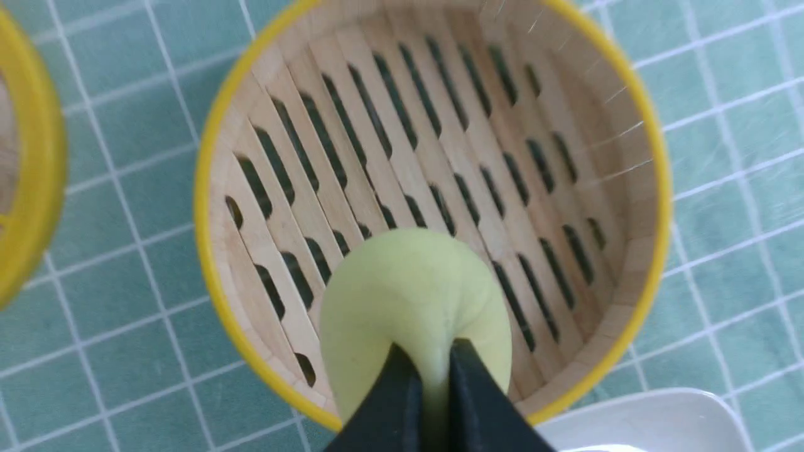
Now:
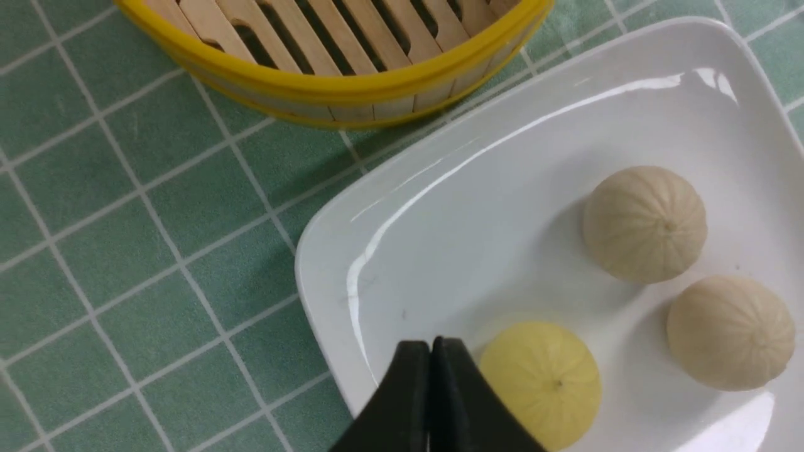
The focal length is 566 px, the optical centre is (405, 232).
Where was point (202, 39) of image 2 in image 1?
[294, 361]
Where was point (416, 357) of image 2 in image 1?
on the gripper
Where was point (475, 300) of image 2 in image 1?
out of view
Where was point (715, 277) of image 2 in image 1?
out of view
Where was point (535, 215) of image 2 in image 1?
out of view
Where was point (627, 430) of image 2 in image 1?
out of view
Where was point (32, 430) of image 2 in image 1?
out of view
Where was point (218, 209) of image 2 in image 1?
out of view
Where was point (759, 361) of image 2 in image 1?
out of view
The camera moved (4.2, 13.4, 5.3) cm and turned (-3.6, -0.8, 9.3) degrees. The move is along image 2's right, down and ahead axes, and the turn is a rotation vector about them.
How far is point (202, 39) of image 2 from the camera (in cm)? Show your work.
Match in image 1: (294, 361)
Lens distortion: small
Corrected for the turn = (294, 361) rotated by (3.6, 0.8, -9.3) degrees = (323, 339)
Shift in y = 339 − 39 = 300 px
Pixels from centre = 339 − 232 = 107 px
Depth = (focal length × move down − pixels from centre × move ahead) ÷ shift = (566 × 13.4 − 107 × 5.3) ÷ 300 = (7584.4 − 567.1) ÷ 300 = 7017.3 ÷ 300 = 23.4 cm
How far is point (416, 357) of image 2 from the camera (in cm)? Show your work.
Match in image 1: it moves with the camera, so can't triangulate
Estimated depth ≈ 10.5 cm
